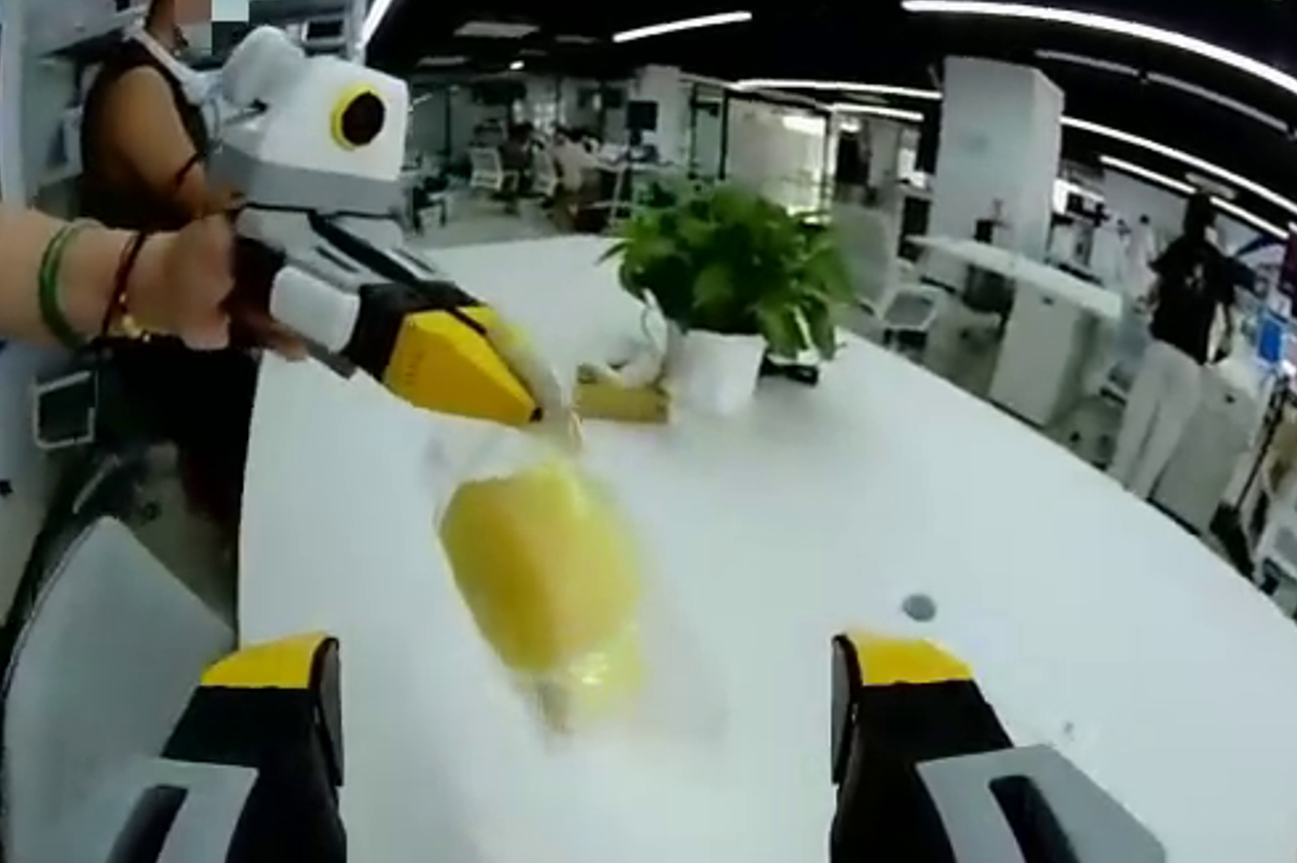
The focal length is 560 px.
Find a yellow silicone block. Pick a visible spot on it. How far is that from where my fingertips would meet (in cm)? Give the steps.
Where the fingertips would meet: pixel (632, 626), depth ≈ 12.8 cm
Yellow silicone block: pixel (538, 546), depth ≈ 16.5 cm
Forward = object depth - fingertip depth = 16.5 - 12.8 = 3.7 cm
Right of the fingertips ≈ -2.6 cm
Down from the fingertips ≈ -1.0 cm
Distance = sqrt(forward^2 + right^2 + down^2) = sqrt(3.7^2 + (-2.6)^2 + (-1.0)^2) = 4.6 cm
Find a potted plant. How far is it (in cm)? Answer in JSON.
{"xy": [745, 276], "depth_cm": 69.0}
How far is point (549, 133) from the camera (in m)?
5.785
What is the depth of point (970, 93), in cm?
379.0
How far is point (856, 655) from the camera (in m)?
0.092
